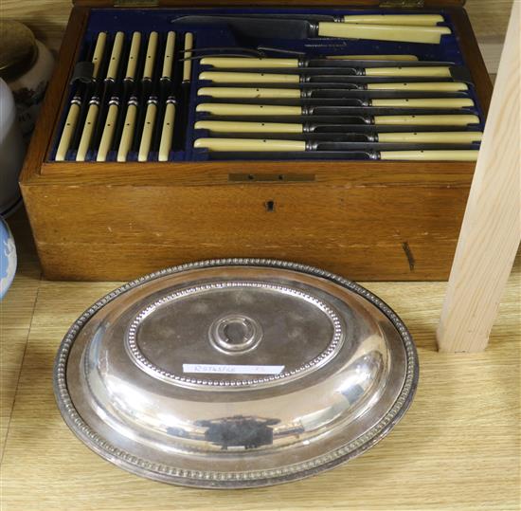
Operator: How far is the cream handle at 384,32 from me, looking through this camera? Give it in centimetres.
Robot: 137.0 cm.
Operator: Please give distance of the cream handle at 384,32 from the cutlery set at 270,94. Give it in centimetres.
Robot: 14.8 cm.
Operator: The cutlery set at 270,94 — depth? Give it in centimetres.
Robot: 129.7 cm.
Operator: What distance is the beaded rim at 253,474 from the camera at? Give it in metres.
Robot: 1.103 m.
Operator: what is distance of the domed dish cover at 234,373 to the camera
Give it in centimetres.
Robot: 115.6 cm.
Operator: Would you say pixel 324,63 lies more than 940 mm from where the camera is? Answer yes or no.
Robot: Yes.
